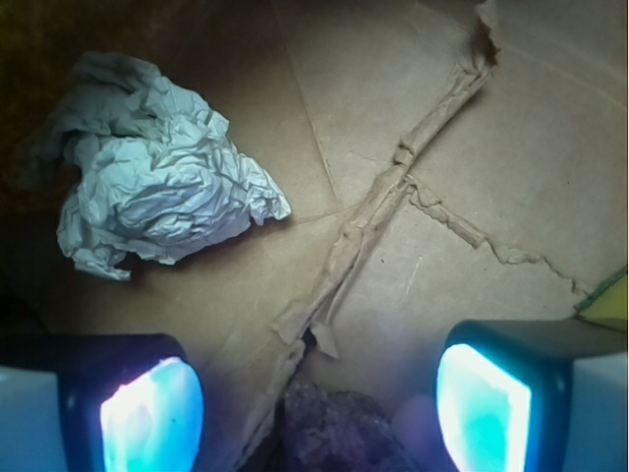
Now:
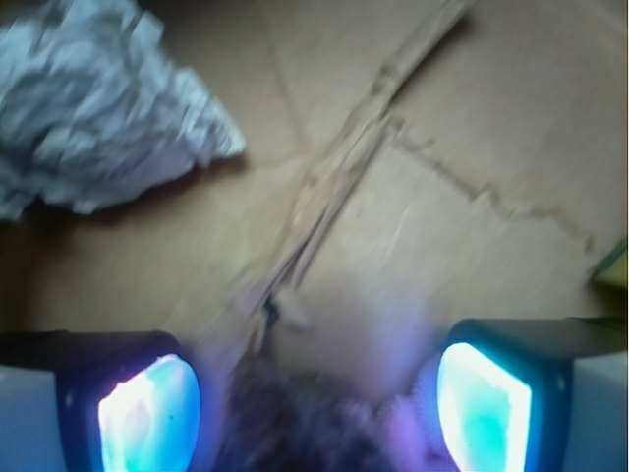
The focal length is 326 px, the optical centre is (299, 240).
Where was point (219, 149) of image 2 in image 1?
[273, 214]
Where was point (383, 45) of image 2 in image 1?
[401, 119]
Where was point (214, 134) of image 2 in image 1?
[270, 203]
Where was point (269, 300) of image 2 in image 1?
[309, 330]
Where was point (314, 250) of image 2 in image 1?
[346, 291]
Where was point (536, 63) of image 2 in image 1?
[531, 129]
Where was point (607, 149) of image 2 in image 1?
[593, 203]
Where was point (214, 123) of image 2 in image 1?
[272, 196]
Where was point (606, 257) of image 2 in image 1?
[590, 295]
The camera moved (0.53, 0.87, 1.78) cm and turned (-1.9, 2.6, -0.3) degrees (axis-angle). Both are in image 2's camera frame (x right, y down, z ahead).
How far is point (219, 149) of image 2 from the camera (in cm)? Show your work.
In image 1: (273, 214)
Lens distortion: small
Without the rotation = (273, 214) rotated by (1.9, -2.6, 0.3) degrees = (258, 203)
Parallax in y = 203 - 149 = 54 px
Pixels from centre = 203 - 240 = -37 px
Depth = (focal length · move down - pixels from centre · move ahead) / parallax = (326 · 0.87 - (-37) · 1.78) / 54 = (283.62 - (-65.86)) / 54 = 349.48 / 54 = 6.5 cm
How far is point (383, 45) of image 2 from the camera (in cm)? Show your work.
In image 1: (401, 119)
Lens distortion: too large to triangulate
Depth by eye ≈ 7.6 cm
